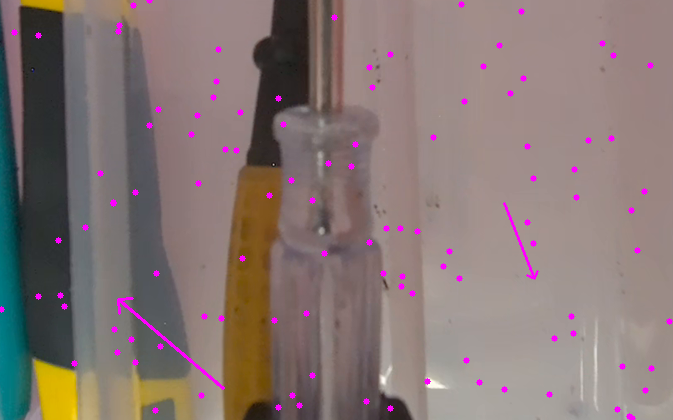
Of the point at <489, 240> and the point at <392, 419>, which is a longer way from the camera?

the point at <489, 240>

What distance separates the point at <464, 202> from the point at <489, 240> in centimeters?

2.1 cm

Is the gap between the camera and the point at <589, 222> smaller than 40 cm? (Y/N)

Y

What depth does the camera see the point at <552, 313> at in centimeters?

28.4 cm

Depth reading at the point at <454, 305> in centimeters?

27.6 cm

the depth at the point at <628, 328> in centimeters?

29.2 cm

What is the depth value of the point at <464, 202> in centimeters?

27.0 cm

